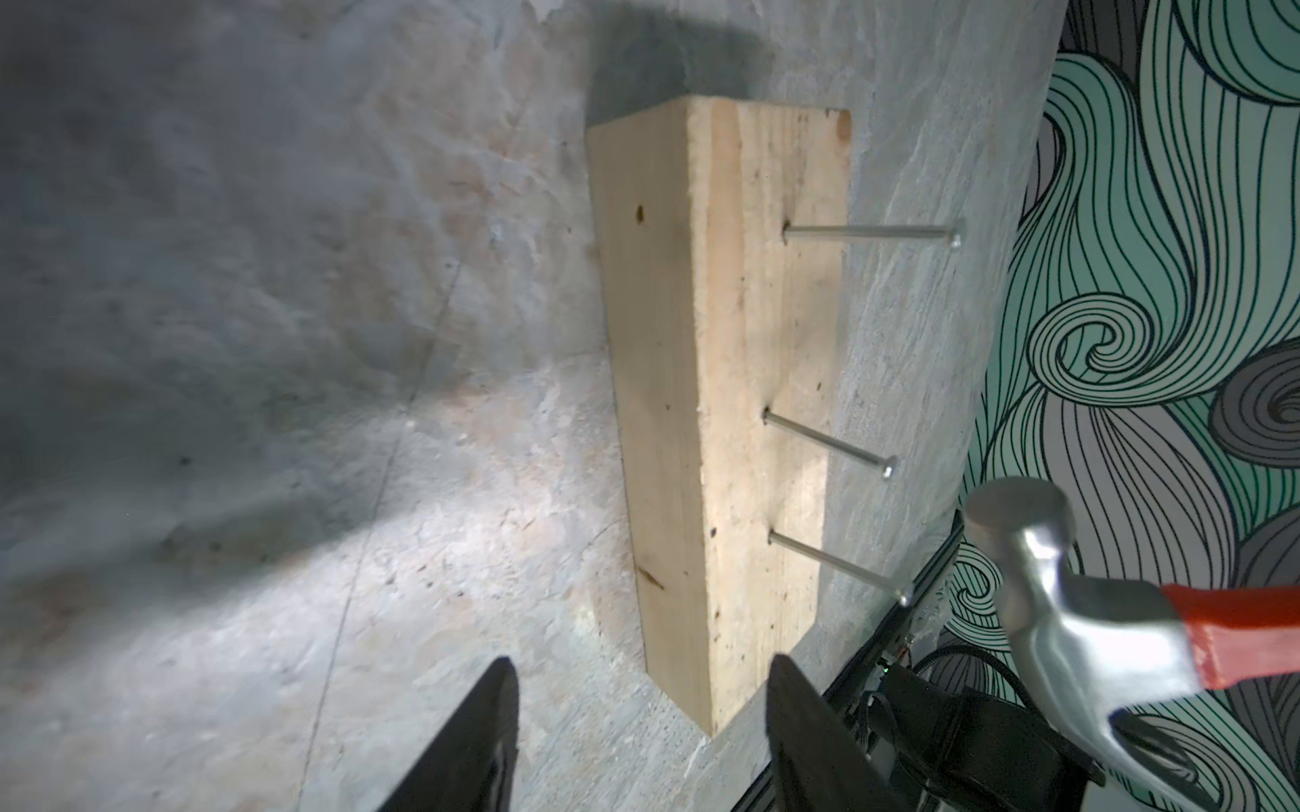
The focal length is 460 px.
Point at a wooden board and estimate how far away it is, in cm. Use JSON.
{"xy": [720, 300], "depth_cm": 12.1}
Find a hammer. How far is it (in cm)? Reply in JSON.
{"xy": [1112, 644], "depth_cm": 12.0}
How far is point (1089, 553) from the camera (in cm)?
55.1
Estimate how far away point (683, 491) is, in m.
0.143
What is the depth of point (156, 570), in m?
0.088
